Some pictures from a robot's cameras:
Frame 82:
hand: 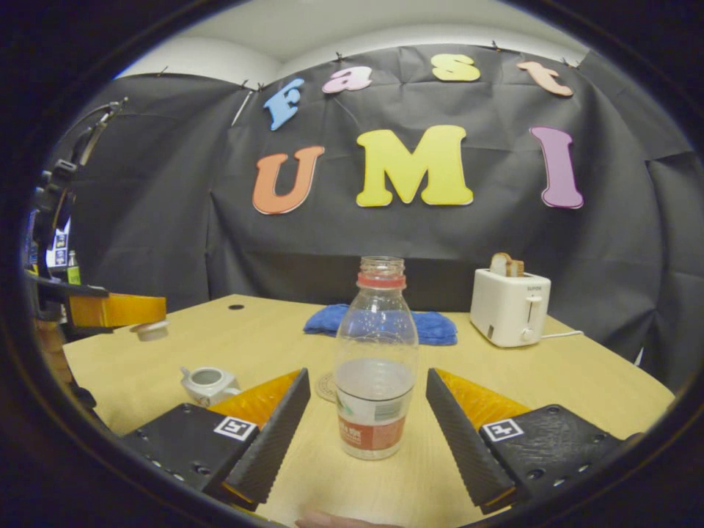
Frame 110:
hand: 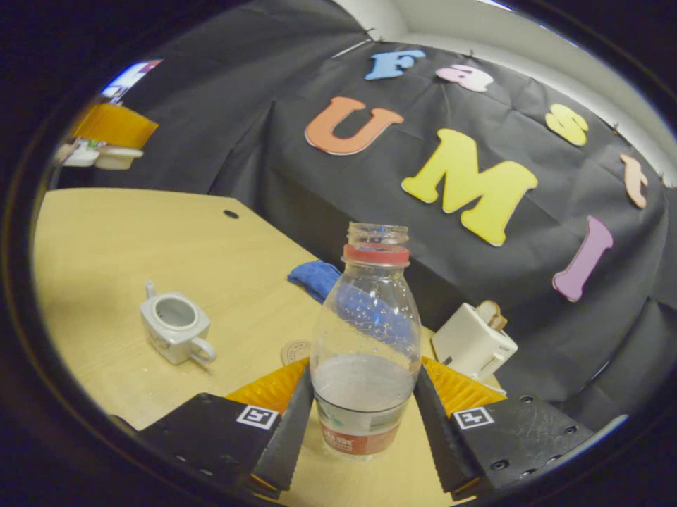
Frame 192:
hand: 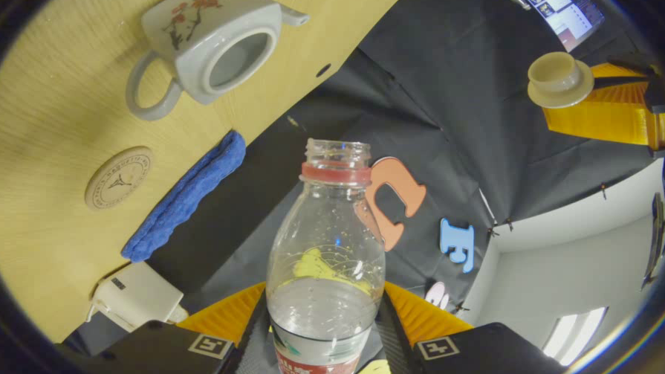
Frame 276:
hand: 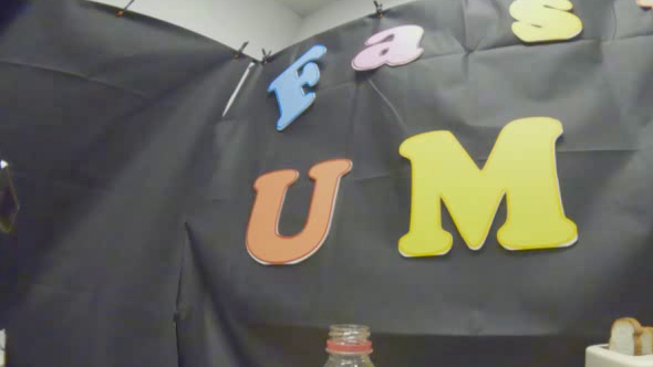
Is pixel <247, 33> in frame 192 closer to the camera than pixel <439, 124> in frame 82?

yep

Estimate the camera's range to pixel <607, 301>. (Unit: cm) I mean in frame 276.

42.7 centimetres

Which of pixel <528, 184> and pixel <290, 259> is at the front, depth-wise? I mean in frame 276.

pixel <528, 184>

